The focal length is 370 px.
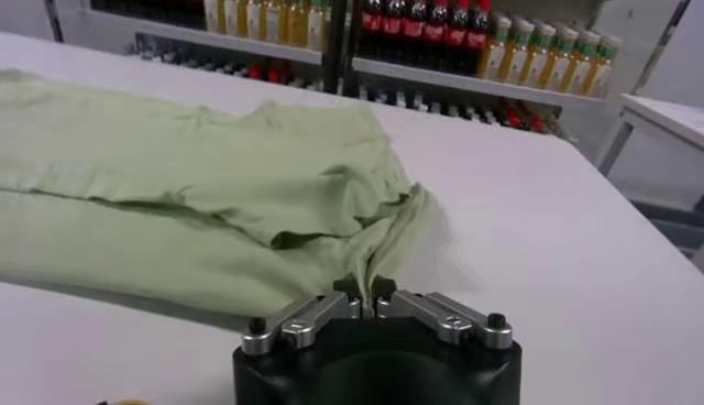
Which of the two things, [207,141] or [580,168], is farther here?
[580,168]

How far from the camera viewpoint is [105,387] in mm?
184

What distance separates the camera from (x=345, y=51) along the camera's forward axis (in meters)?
1.20

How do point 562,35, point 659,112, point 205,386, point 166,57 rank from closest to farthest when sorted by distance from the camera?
point 205,386 < point 659,112 < point 562,35 < point 166,57

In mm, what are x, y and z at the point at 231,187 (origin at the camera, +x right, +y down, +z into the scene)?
(-110, -17, 322)

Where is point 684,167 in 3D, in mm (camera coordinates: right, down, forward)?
(1821, -217, 2005)

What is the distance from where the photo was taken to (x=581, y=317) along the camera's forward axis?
10.82 inches

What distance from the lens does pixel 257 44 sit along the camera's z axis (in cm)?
124.7

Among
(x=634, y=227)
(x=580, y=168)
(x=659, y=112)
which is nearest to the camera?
(x=634, y=227)

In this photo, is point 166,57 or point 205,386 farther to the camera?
point 166,57

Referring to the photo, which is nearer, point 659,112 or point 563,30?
point 659,112

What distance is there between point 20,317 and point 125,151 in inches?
7.98

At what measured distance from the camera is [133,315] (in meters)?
0.22

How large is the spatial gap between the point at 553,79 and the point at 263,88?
105.8 cm

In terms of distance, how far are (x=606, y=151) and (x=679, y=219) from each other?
60.78 inches

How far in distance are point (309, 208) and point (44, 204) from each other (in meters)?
0.21

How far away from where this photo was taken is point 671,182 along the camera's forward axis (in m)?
2.06

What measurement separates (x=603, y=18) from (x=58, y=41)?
195.9cm

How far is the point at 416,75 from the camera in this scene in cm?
124.8

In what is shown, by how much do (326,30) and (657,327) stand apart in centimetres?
122.5

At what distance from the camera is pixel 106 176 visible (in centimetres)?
31.9

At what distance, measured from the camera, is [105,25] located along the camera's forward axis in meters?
1.40

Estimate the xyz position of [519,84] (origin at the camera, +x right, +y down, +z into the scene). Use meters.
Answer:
(0.564, -0.423, 1.251)
